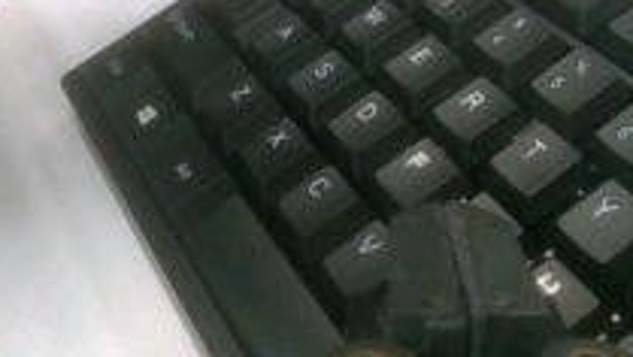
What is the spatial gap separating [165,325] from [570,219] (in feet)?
0.31

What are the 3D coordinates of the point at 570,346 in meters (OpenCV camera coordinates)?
(0.027, 0.018, 0.068)

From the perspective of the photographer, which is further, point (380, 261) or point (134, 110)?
point (134, 110)

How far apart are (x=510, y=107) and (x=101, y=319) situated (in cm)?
10.6

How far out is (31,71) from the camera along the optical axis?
226mm

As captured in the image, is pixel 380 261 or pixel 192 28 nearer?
pixel 380 261

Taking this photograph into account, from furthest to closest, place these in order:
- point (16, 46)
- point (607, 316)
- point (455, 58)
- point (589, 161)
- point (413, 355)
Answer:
point (16, 46), point (455, 58), point (589, 161), point (607, 316), point (413, 355)

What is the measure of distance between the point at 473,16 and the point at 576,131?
0.04 m

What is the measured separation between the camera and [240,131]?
6.21 inches

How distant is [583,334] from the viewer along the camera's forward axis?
105mm

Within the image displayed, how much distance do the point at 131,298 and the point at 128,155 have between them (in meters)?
0.04

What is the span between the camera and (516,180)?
12.4 centimetres

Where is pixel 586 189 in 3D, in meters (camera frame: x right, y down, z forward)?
(0.051, 0.002, 0.121)

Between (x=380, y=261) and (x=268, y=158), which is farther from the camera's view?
(x=268, y=158)

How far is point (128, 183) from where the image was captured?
0.539ft

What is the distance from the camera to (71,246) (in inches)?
6.94

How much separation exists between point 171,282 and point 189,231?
0.01 m

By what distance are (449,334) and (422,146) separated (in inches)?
2.73

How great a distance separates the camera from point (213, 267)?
13.8 cm

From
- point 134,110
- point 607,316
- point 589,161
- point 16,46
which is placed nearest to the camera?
point 607,316

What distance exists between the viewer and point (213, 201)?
0.15m

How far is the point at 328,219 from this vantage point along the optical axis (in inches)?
5.27

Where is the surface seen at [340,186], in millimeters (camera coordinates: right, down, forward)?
(5, 2, 138)
